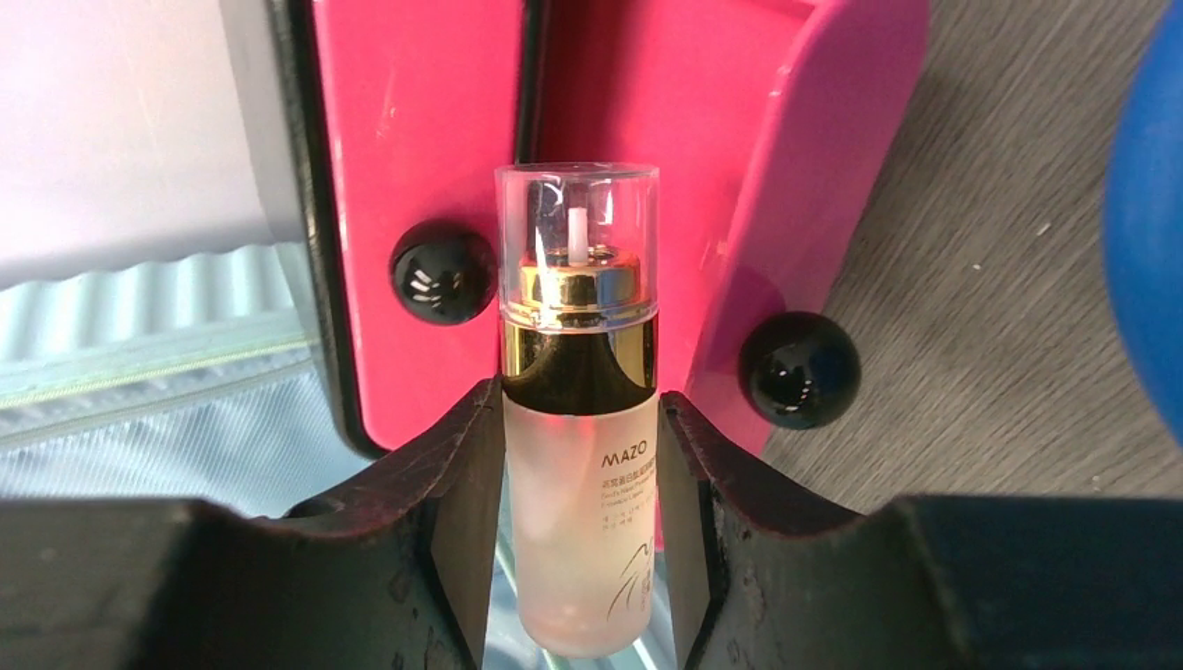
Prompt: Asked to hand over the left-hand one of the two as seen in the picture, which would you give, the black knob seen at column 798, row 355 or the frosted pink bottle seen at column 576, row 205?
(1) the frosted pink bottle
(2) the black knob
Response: (1) the frosted pink bottle

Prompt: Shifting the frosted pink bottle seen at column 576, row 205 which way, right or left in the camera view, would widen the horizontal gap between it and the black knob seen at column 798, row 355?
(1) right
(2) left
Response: (2) left

